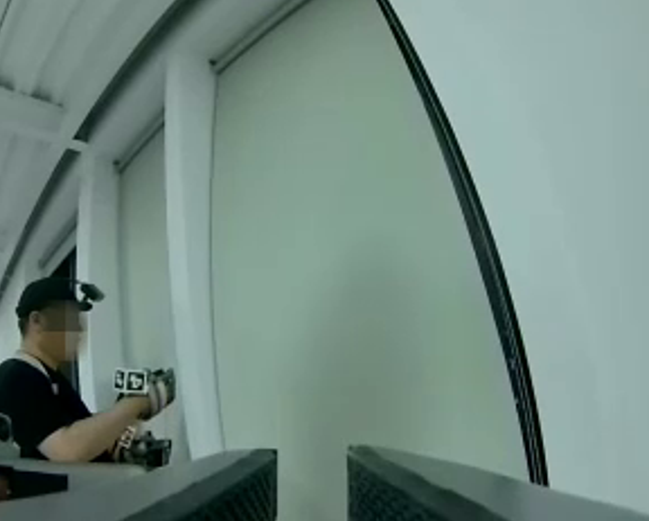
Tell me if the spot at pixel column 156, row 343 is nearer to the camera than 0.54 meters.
no
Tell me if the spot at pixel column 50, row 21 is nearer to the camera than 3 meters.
yes
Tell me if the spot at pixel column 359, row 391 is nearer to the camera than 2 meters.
yes
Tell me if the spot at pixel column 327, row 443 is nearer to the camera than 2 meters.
yes
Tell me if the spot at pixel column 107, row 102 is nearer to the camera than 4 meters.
yes
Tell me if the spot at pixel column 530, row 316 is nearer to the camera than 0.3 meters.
no
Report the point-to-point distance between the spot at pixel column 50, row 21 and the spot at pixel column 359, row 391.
Roughly 2.018 meters.
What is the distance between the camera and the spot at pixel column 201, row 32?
I'd say 1.227 meters.
